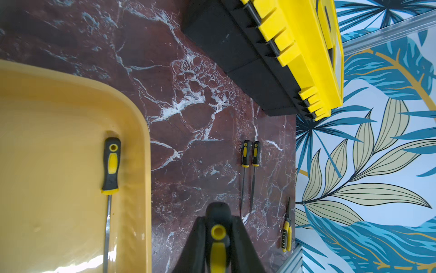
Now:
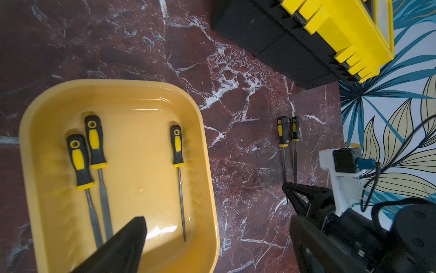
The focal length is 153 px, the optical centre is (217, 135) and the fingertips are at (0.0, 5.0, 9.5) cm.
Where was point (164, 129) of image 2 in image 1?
[97, 141]
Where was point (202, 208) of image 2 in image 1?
[133, 253]
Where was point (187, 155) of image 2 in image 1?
[125, 179]
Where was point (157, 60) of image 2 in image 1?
[100, 48]
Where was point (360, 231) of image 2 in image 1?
out of view
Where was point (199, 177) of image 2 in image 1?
[136, 208]
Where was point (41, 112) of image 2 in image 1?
out of view
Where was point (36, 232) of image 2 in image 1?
out of view
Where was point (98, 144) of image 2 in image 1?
out of view
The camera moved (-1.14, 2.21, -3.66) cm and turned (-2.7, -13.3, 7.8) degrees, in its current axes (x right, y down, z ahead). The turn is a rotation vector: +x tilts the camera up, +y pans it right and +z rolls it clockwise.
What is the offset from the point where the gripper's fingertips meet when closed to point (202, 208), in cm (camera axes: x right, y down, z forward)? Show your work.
Match in image 1: (133, 253)
Lens distortion: small
With the camera's turn undone = (133, 253) rotated by (2.7, 13.3, -7.8) degrees = (190, 240)
Parallax in y = 240 - 208 = 32 px
Pixels from centre = 240 - 135 = 105 px
Depth = (focal length × move down - pixels from centre × move ahead) / parallax = (153 × 2.21 - 105 × (-3.66)) / 32 = (338.13 - (-384.3)) / 32 = 722.43 / 32 = 22.6 cm
Right of the camera ≈ -2.3 cm
Down from the camera ≈ 10.1 cm
From the fingertips = (right, down, depth) - fingertips = (-2.3, 10.1, 22.6) - (0.0, 5.0, 9.5) = (-2.3, 5.1, 13.1) cm
Would closing now pinch that exact spot? no
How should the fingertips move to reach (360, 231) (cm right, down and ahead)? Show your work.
Match in image 1: out of view, so can't triangulate
Estimated depth ≈ 20.9 cm
Right of the camera ≈ 19.6 cm
Down from the camera ≈ 12.2 cm
From the fingertips = (right, down, depth) - fingertips = (19.6, 12.2, 20.9) - (0.0, 5.0, 9.5) = (19.6, 7.2, 11.4) cm
Would closing now pinch that exact spot? no
